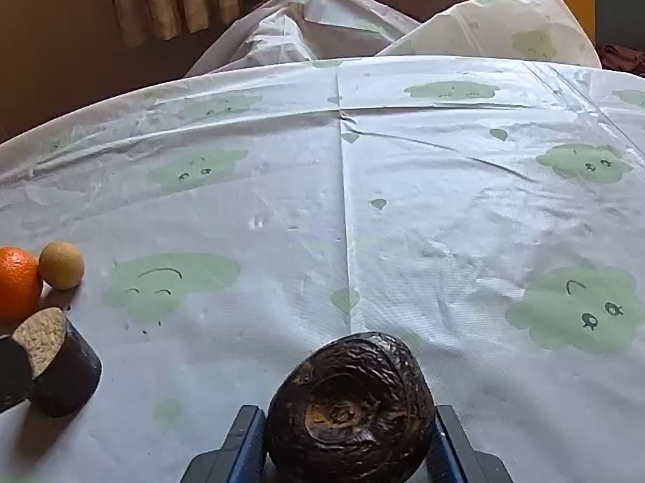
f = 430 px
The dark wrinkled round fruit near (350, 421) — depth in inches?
4.0 inches
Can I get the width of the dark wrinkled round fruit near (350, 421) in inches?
1.7 inches
